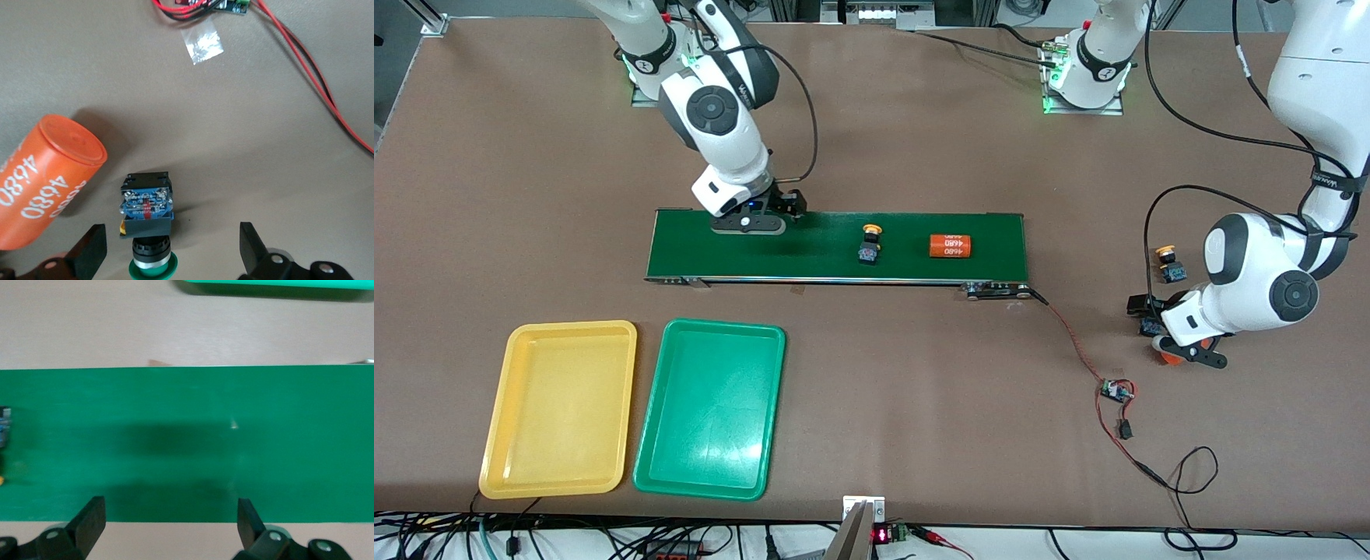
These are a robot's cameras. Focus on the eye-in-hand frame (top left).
Query: How far off is the orange cylinder at x=44, y=181 from the fingertips in each gripper direction? A rough figure will do. Answer in a sentence.
Result: That's 7 centimetres to the left, 4 centimetres up and 3 centimetres back.
Query: I want to touch the green button at x=147, y=225. How should I move, in my own frame? A rough figure will do. Answer in a sentence.
Result: The green button at x=147, y=225 is 2 centimetres to the left, 0 centimetres up and 0 centimetres back.
